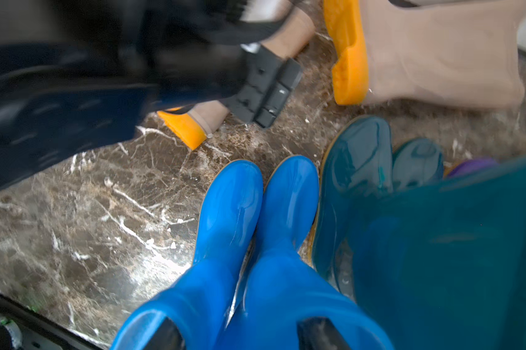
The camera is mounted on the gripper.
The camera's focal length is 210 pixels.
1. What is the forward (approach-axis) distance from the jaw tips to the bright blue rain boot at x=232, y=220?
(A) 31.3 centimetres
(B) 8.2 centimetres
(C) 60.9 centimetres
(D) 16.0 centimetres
D
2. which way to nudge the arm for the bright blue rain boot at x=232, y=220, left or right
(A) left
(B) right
A
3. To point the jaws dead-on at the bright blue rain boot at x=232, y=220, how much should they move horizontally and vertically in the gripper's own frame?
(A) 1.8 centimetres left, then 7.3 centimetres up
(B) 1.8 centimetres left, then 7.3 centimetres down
B
